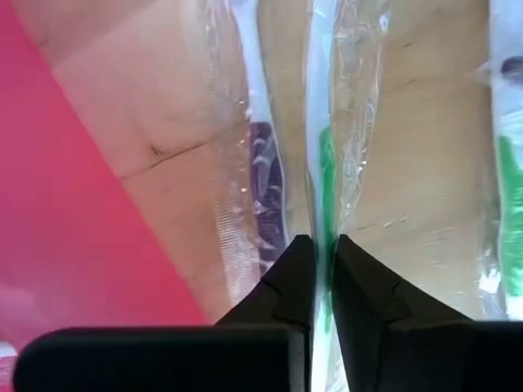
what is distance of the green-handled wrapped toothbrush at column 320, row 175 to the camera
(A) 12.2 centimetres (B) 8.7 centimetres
(A) 12.2 centimetres
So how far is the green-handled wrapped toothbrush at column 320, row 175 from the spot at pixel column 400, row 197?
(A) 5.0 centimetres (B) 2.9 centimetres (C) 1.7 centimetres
(B) 2.9 centimetres
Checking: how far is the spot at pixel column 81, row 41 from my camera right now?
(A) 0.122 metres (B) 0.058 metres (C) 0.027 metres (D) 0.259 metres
(A) 0.122 metres
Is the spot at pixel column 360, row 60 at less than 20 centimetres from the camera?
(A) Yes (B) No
(A) Yes
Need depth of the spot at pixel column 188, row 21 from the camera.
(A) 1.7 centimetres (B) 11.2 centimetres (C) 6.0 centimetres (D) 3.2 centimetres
(B) 11.2 centimetres
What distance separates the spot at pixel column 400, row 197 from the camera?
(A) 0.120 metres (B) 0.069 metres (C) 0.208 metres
(A) 0.120 metres
